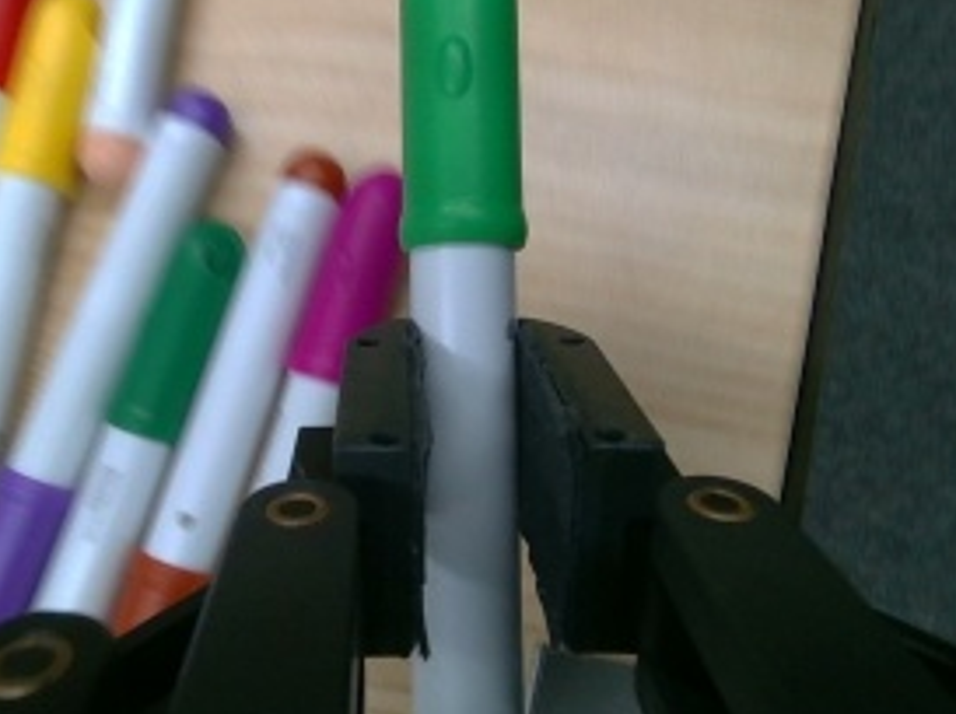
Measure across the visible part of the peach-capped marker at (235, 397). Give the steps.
Actual size: about 1.4 cm
Opposite edges: (202, 385), (268, 410)
Size in pixels = sqrt((268 - 202)^2 + (410 - 385)^2) = 71 px
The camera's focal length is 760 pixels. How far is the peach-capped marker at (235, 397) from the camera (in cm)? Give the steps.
Distance = focal length * actual size / size in pixels = 760 * 1.4 / 71 = 15.0 cm
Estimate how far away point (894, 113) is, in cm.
85.1
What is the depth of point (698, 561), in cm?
6.4
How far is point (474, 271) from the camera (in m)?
0.10
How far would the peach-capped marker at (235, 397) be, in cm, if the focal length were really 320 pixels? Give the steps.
Distance = focal length * actual size / size in pixels = 320 * 1.4 / 71 = 6.3 cm
